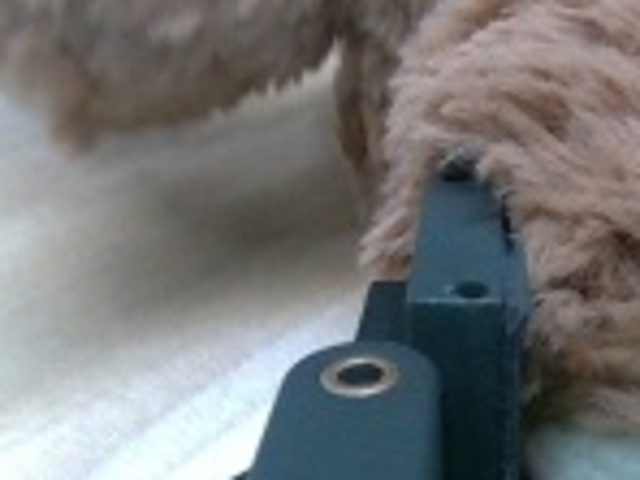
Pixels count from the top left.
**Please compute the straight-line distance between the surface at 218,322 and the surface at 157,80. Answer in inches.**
approx. 2.1 in

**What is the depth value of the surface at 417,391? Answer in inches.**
approx. 2.9 in

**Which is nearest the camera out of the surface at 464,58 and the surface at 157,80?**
the surface at 464,58

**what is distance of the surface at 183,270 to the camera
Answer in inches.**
approx. 8.5 in

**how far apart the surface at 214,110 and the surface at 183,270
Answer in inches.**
approx. 1.5 in

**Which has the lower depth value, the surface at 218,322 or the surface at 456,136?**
the surface at 456,136

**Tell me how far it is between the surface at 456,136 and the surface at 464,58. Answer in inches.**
approx. 0.4 in

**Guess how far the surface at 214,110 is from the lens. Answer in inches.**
approx. 7.8 in

